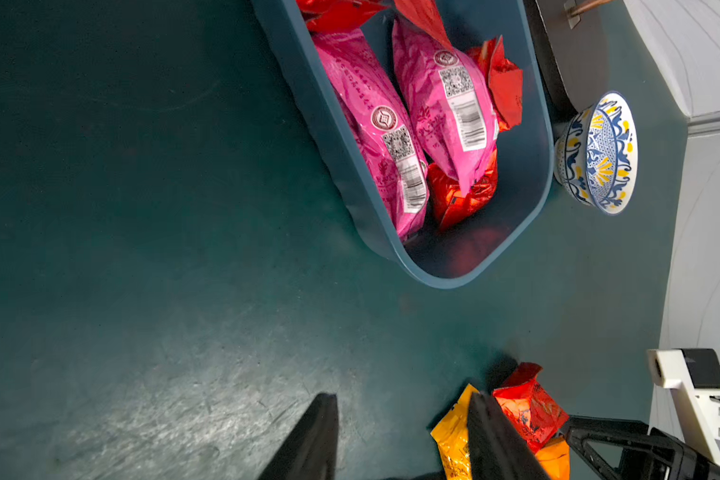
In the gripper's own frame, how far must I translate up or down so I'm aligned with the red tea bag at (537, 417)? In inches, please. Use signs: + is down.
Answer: 7.5
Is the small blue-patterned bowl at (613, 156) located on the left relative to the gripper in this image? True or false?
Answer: False.
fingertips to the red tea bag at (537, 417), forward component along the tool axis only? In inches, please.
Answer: 5.2
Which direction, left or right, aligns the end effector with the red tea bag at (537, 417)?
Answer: right
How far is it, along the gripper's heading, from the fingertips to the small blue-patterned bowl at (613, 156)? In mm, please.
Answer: 307
